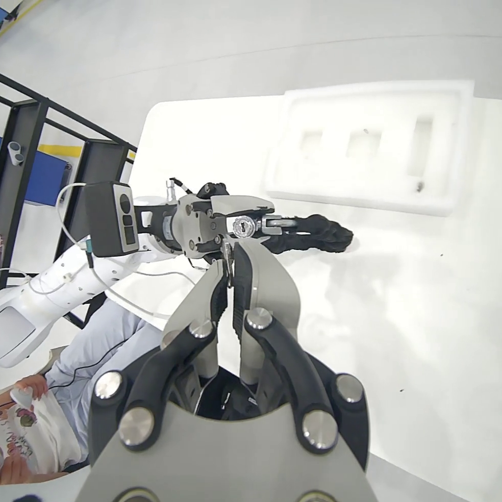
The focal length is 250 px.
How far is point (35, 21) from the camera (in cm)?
291.2
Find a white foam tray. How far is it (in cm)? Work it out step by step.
Position in the image: (371, 145)
Edges: (278, 129), (465, 149)
Apparent size = √((465 − 278)² + (149 − 129)²) = 188 px
True size ≈ 30.4 cm
Depth = focal length × true size / apparent size = 250 × 30.4 / 188 = 40.4 cm
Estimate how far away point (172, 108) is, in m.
0.662
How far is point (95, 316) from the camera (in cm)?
84.8
